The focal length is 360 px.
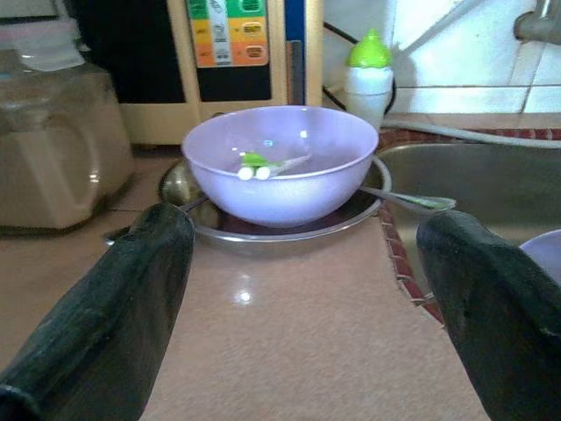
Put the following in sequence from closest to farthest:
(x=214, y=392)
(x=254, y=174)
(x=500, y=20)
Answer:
(x=214, y=392), (x=254, y=174), (x=500, y=20)

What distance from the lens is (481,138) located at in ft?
1.412

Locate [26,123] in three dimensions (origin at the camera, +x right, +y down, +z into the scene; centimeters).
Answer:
(-17.1, -5.9, 23.3)

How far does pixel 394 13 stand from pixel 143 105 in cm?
33.1

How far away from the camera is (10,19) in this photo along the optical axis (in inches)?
8.97

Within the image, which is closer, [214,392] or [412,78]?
[214,392]

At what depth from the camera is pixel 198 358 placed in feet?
0.606

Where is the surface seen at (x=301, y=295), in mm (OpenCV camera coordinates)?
(11, 53, 221)

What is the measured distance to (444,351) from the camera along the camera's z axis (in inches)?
7.28

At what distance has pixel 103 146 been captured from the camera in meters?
0.291

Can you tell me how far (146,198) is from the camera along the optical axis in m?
0.323

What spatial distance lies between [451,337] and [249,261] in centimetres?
17.7

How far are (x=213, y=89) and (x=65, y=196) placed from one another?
0.167 meters

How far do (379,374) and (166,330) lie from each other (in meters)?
0.132

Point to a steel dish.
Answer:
(264, 230)

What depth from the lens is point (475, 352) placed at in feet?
0.239

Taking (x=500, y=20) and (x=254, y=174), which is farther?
(x=500, y=20)

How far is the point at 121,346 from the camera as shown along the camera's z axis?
61 millimetres
